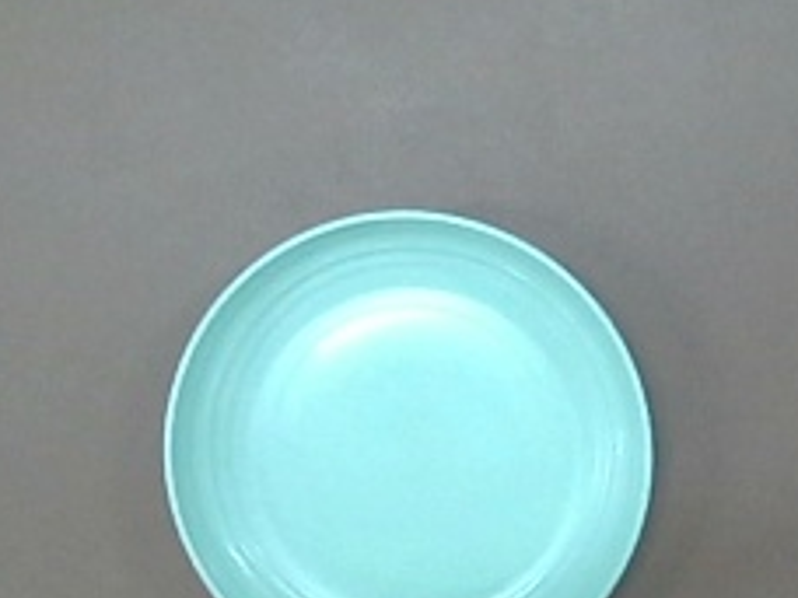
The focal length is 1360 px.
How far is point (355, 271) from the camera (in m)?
0.554
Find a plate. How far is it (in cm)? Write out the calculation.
Position in the image: (407, 431)
Edge pixels: (166, 452), (649, 452)
Span in pixels = 649 - 166 = 483 px
Actual span ~ 19.6 cm
Distance = focal length * actual span / span in pixels = 1360 * 19.6 / 483 = 55.2 cm
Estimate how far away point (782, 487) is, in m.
0.568
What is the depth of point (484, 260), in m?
0.546
